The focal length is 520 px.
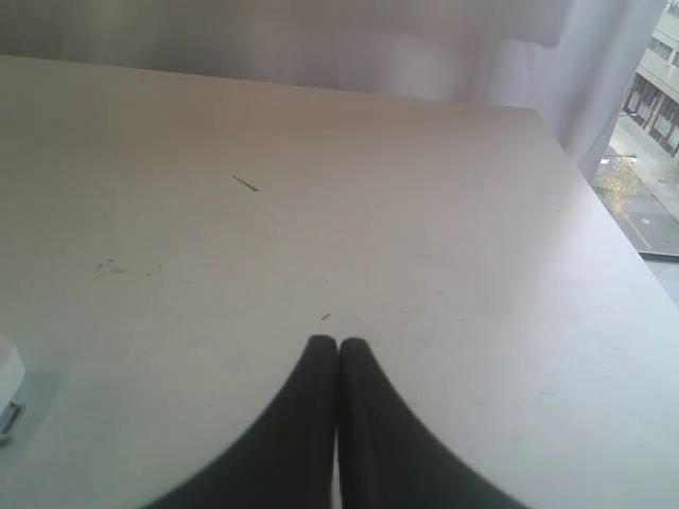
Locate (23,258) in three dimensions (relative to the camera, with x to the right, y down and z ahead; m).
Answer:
(-0.220, 0.019, 0.369)

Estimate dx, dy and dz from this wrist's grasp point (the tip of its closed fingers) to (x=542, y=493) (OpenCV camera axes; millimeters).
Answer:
(99, 95, 135)

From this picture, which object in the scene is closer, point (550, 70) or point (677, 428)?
point (677, 428)

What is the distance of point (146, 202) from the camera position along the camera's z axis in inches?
17.13

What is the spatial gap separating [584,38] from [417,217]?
394 millimetres

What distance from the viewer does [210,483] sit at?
6.3cm

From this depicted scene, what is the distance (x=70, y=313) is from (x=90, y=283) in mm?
28

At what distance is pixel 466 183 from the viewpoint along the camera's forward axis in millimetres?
496

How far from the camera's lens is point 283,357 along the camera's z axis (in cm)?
31.2

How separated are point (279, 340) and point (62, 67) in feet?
1.751

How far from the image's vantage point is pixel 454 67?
68.5cm

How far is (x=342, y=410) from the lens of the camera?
0.094m

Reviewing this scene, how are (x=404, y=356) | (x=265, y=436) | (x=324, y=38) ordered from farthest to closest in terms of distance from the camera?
(x=324, y=38) → (x=404, y=356) → (x=265, y=436)

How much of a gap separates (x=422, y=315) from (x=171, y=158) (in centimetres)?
28.9

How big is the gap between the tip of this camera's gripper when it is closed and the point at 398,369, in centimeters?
20.0

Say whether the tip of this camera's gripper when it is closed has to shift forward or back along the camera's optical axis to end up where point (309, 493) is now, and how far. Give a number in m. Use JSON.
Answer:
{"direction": "back", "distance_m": 0.059}

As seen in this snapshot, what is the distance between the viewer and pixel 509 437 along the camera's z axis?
27.9cm

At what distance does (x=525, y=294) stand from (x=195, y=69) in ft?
1.733

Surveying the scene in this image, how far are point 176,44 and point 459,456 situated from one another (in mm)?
609

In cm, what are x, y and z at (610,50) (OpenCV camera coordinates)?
(34.1, -22.6, 66.0)

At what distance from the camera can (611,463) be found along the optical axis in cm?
27.1

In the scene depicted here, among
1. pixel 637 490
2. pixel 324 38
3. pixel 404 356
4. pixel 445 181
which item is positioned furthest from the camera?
pixel 324 38

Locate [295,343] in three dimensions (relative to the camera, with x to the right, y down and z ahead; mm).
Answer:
(-26, 69, 322)

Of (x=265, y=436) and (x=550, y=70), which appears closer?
(x=265, y=436)

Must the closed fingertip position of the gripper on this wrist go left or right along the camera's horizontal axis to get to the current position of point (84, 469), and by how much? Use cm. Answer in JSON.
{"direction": "left", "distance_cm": 12.0}

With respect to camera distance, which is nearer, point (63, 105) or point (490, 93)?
point (63, 105)

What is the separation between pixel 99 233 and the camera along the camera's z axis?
396 mm
